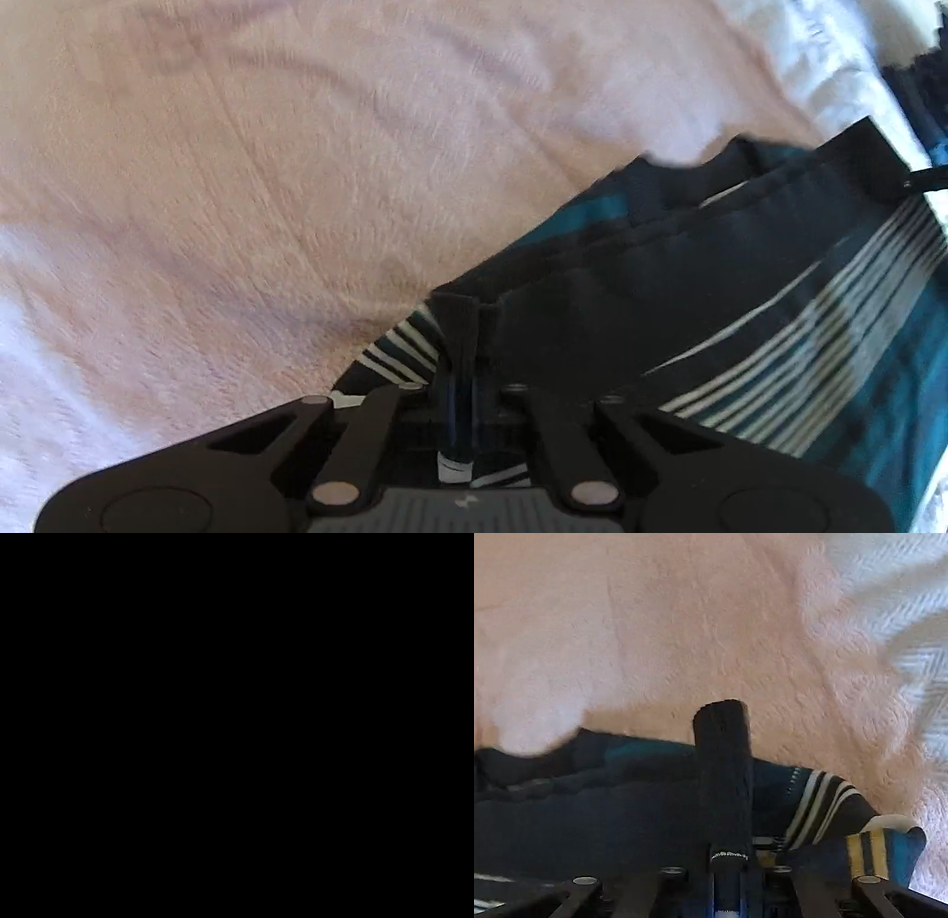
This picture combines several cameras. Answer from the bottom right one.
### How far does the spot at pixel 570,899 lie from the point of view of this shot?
Approximately 77 mm

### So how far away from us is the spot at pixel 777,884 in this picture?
Approximately 95 mm

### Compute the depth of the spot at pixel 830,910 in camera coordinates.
Approximately 72 mm

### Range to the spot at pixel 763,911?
Approximately 91 mm

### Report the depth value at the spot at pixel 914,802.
Approximately 208 mm

